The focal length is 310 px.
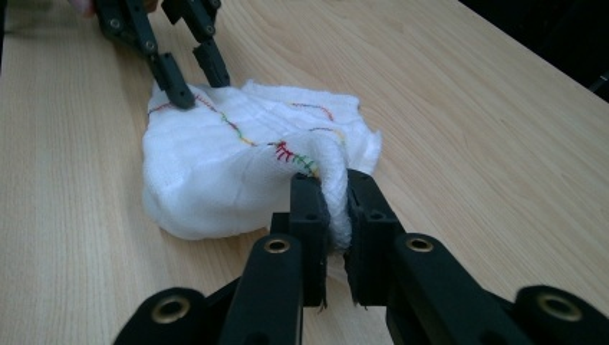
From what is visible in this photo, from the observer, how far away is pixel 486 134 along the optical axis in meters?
0.30

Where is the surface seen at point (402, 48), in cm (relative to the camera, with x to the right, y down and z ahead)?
(12.1, -15.2, 38.1)

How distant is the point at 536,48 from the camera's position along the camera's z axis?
145.6cm

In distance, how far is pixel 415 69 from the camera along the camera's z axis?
0.36 m

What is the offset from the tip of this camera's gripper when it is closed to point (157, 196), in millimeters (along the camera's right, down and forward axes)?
(-93, 7, 67)

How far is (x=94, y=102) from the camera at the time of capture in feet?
0.80

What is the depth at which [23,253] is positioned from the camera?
16.7 cm

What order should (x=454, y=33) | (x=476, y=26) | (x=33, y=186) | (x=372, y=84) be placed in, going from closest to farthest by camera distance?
(x=33, y=186) → (x=372, y=84) → (x=454, y=33) → (x=476, y=26)

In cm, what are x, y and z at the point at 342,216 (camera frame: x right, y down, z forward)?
(1.1, 1.2, 8.7)

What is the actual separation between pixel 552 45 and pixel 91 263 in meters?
1.96

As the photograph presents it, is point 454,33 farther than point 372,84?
Yes

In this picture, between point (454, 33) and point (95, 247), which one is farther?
point (454, 33)

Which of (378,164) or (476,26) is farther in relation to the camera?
(476,26)

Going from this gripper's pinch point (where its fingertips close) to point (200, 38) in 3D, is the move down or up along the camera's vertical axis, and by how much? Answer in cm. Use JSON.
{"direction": "up", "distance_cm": 11.1}

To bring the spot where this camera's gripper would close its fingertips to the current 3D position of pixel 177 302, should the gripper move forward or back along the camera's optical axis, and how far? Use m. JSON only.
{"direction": "back", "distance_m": 0.057}

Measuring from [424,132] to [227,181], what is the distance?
0.21 meters

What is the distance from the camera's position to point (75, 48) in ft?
0.92

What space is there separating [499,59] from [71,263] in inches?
19.40

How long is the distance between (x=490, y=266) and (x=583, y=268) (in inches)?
2.97

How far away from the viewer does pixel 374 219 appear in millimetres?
78

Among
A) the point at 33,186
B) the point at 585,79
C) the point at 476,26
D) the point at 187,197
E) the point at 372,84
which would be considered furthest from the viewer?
the point at 585,79

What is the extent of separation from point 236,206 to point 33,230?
5.06 inches

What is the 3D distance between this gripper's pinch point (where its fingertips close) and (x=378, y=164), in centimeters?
15.0

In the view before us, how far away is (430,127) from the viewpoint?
0.29m

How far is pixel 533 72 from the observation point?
40.1 cm

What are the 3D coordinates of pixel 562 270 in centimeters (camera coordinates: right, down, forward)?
(18.2, 7.0, 21.9)

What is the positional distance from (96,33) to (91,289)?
0.26 metres
